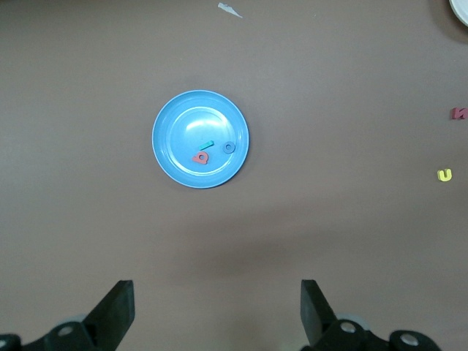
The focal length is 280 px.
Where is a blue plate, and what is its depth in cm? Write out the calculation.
Pixel: (199, 117)
Endpoints: (165, 104), (235, 173)
Apparent size = sqrt((235 - 165)**2 + (173 - 104)**2) = 98 px
Physical size ~ 20.0 cm
Depth = focal length * physical size / apparent size = 280 * 20.0 / 98 = 57.1 cm
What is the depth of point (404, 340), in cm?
9.4
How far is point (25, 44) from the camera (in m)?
0.592
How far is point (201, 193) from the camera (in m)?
0.612
